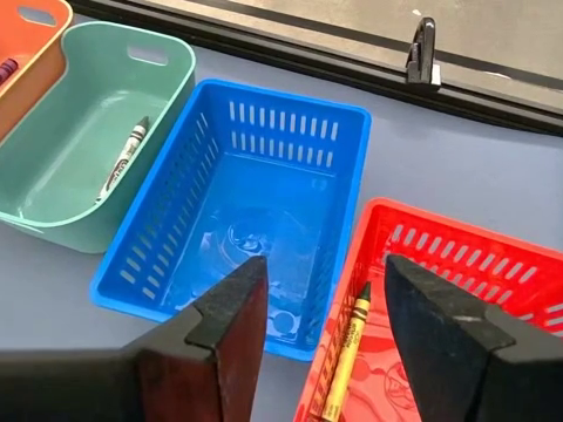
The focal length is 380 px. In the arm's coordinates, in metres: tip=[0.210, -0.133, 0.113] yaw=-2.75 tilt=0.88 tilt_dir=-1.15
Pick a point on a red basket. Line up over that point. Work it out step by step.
Red basket: at (530, 276)
Going straight down, the gripper lands at: (322, 329)
Gap right in the image ≈ 0.111 m
Gap up in the image ≈ 0.032 m
Image right, in the arm's axes = (cos(yaw), sin(yaw)) = (cos(-2.75), sin(-2.75)) = (-0.924, -0.382)
Image up, in the arm's axes = (-sin(yaw), cos(yaw)) = (0.382, -0.924)
Move = gap right · image right + gap up · image up = 0.111 · (-0.924, -0.382) + 0.032 · (0.382, -0.924) = (-0.090, -0.072) m
New position = tip + move = (0.210, -0.133) + (-0.090, -0.072) = (0.120, -0.205) m
Length of the move = √((-0.090)² + (-0.072)²) = 0.115 m
Lined up already (within 0.02 m)? 0.115 ≥ 0.02, so no
